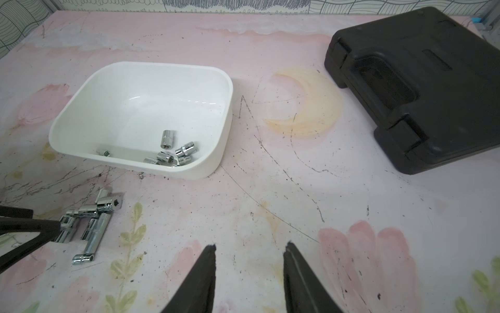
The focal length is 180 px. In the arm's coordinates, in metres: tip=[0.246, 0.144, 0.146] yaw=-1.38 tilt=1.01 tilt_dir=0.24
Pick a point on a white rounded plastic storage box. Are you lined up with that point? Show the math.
White rounded plastic storage box: pixel (141, 64)
Spot straight below the gripper: (256, 261)
Error right in the image ~ -0.183 m
Error up in the image ~ 0.261 m
Image right, in the arm's axes = (cos(yaw), sin(yaw)) = (cos(-1.38), sin(-1.38)) = (0.190, -0.982)
Image up, in the arm's axes = (-sin(yaw), cos(yaw)) = (0.982, 0.190)
Move = error right * image right + error up * image up = -0.183 * (0.190, -0.982) + 0.261 * (0.982, 0.190) = (0.222, 0.229) m
Target = tip + move = (0.246, 0.144) + (0.222, 0.229) = (0.468, 0.373) m
Distance to move = sqrt(0.222**2 + 0.229**2) = 0.319 m
Lined up (within 0.02 m)? 0.319 >= 0.02, so no
